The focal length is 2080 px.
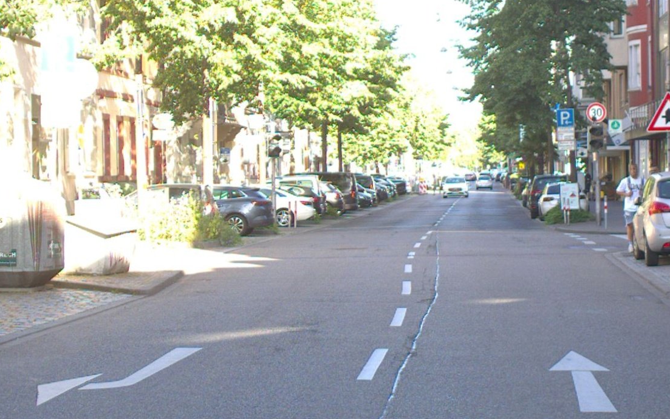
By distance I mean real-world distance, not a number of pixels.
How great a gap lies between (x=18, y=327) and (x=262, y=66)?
5208 cm

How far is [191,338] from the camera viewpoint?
66.8 feet

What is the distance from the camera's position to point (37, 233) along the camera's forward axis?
28217mm

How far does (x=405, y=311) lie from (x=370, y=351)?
5.89 meters

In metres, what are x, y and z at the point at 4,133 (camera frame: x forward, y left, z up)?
(53.47, 8.52, 1.95)

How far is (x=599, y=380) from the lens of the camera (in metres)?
16.2

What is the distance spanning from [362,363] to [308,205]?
4857cm

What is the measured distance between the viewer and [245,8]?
58.2 meters

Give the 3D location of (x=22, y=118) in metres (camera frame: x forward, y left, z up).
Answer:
(55.89, 8.42, 2.43)

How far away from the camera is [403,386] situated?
15902mm

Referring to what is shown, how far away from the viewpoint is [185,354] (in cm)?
1857

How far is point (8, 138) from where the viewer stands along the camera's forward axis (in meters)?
53.5

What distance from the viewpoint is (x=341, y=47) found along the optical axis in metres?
74.3

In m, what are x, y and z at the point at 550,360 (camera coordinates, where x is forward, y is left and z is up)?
(18.10, -1.87, -1.30)

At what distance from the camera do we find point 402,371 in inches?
665
